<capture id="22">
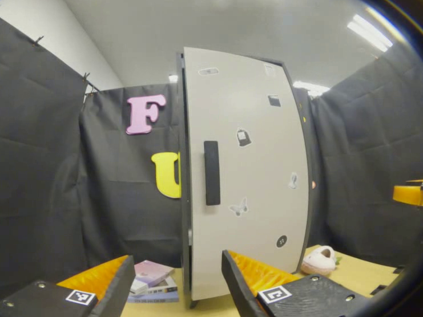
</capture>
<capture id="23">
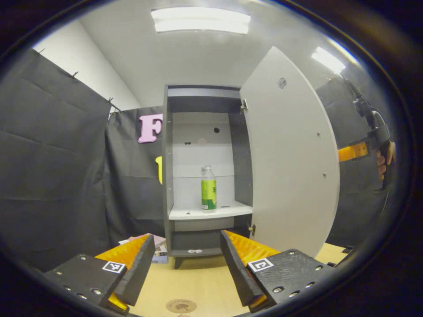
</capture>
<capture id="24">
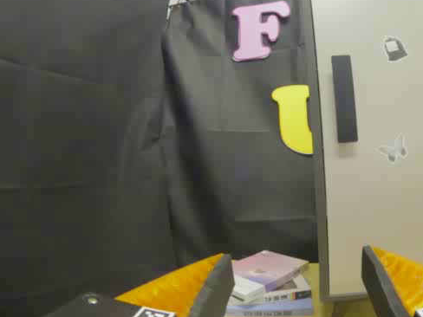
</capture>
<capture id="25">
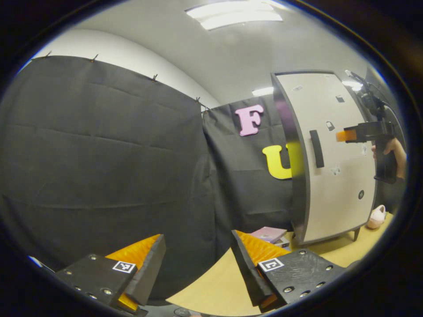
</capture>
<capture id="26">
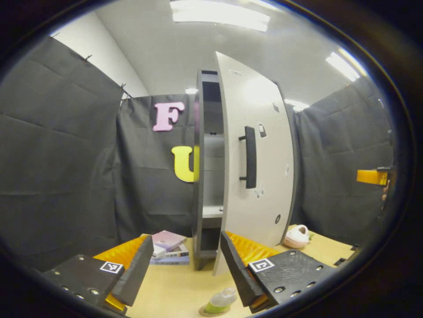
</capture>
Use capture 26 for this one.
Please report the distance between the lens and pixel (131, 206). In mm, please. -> 670 millimeters
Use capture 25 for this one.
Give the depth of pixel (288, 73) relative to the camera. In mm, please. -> 484 millimeters
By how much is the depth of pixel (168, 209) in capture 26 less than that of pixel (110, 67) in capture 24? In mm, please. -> 276 millimeters
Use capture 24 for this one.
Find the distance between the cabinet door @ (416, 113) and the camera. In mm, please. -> 328 millimeters
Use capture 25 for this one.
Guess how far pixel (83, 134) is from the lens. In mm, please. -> 454 millimeters
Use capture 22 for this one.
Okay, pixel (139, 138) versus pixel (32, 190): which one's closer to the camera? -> pixel (32, 190)
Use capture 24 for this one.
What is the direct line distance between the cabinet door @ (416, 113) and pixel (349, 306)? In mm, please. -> 535 millimeters
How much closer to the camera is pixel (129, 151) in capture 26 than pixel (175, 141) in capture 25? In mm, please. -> 345 millimeters
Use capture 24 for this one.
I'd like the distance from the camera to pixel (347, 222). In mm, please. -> 381 millimeters
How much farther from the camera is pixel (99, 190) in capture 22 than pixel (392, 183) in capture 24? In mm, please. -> 310 millimeters
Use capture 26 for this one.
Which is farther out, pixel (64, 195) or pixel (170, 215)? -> pixel (170, 215)
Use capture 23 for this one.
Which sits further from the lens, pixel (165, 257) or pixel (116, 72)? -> pixel (116, 72)
